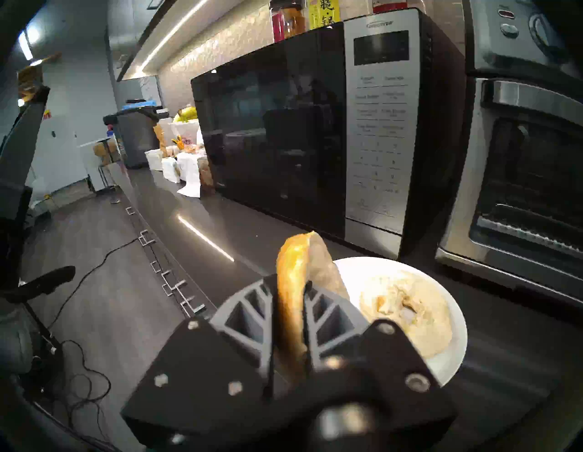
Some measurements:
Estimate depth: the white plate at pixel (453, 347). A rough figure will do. Around 7 inches.
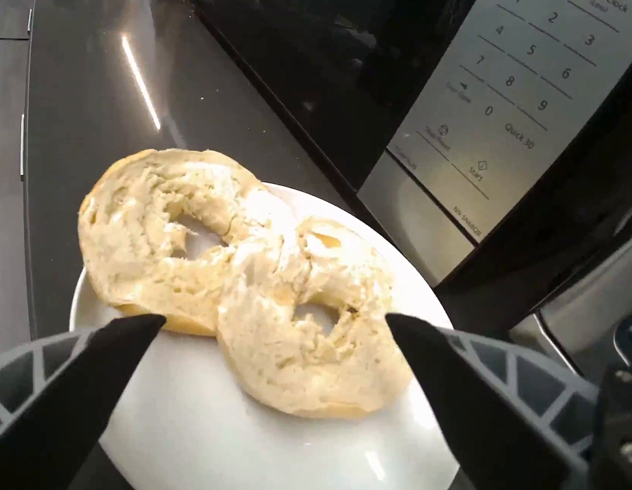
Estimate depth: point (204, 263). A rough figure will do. Around 6 inches.
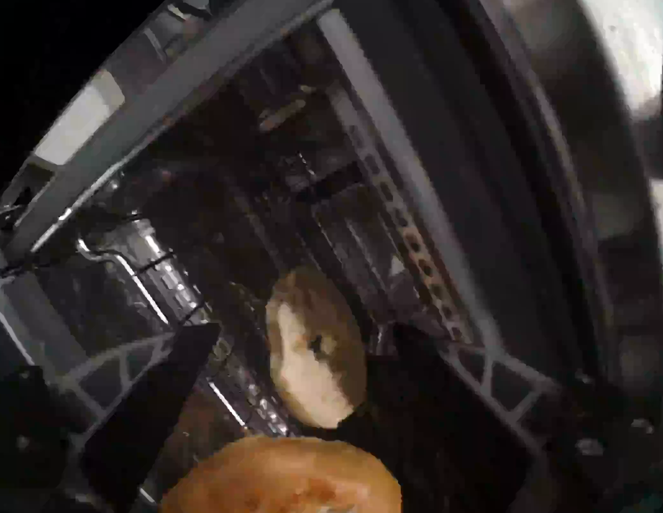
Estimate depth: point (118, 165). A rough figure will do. Around 3 inches.
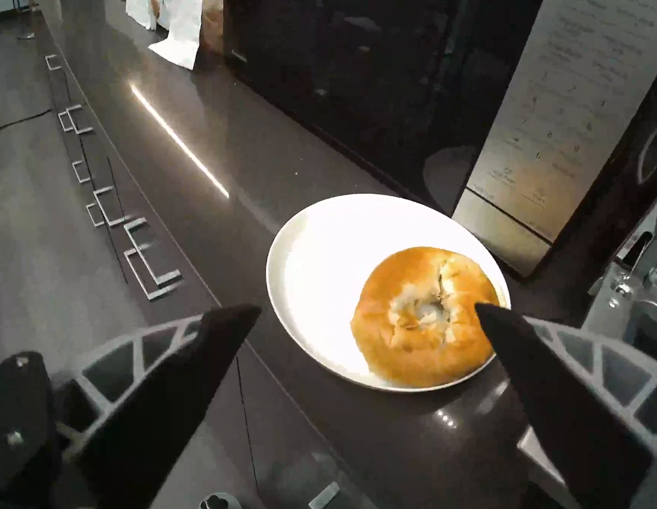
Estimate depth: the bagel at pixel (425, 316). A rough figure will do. Around 9 inches.
